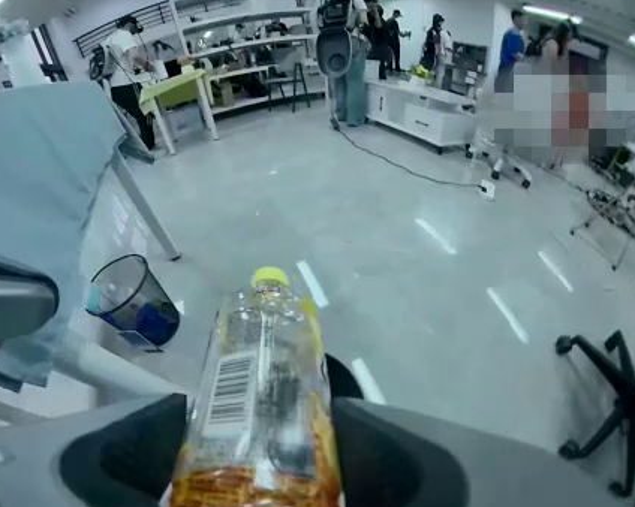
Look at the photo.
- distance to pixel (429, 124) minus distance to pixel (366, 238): 681 mm
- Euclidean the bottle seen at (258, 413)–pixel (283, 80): 3641 mm
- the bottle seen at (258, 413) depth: 57 mm
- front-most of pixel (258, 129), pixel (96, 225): pixel (96, 225)
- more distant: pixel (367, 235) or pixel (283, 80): pixel (283, 80)
